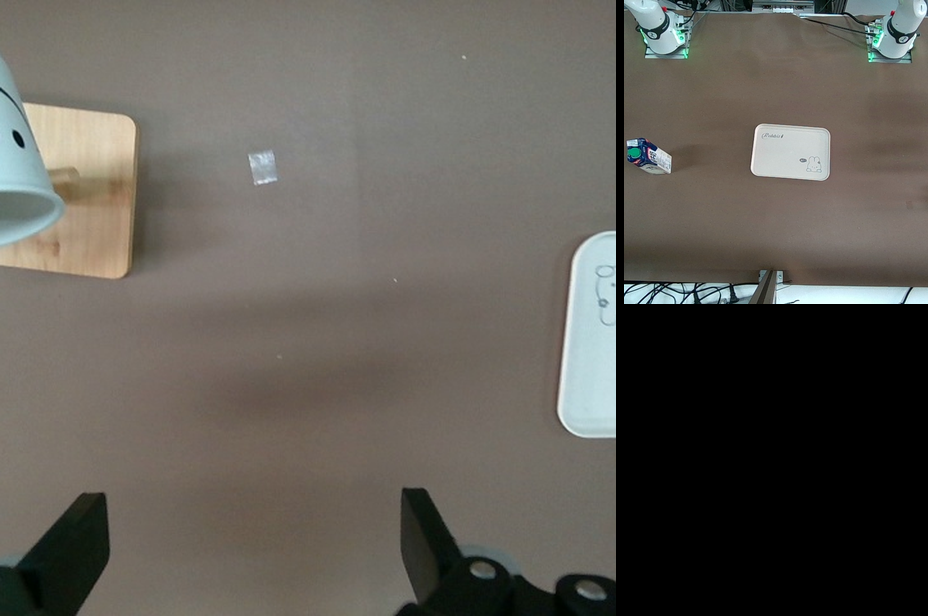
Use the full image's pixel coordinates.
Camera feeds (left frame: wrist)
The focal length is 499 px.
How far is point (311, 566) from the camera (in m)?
0.574
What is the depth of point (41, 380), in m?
0.536
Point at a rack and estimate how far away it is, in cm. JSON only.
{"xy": [105, 229], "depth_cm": 49.5}
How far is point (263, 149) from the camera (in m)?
0.487
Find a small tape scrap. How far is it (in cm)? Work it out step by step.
Location: (262, 168)
Opposite edges: (260, 152), (266, 184)
Size in the image = √((266 - 260)² + (184 - 152)²) = 33 px
Physical size ≈ 3.1 cm
Depth = focal length · physical size / size in the image = 499 · 3.1 / 33 = 46.9 cm
